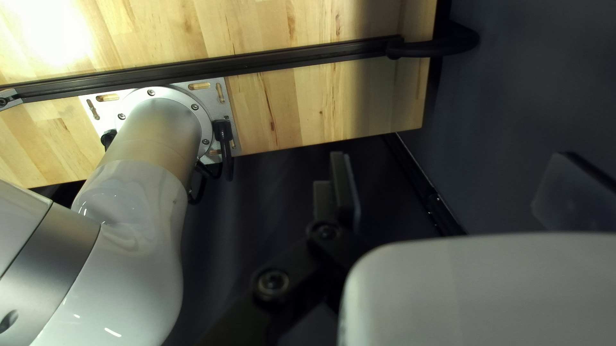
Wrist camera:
The picture puts pixel (346, 202) at a depth of 11.0 centimeters.
The picture puts pixel (118, 312) at a depth of 23.7 centimeters.
The picture puts pixel (83, 331) at a depth of 23.1 centimeters.
The picture puts pixel (76, 135) at a depth of 47.1 centimeters.
The picture puts pixel (366, 117) at a depth of 51.0 centimeters.
The picture puts pixel (566, 305) at a depth of 6.3 centimeters.
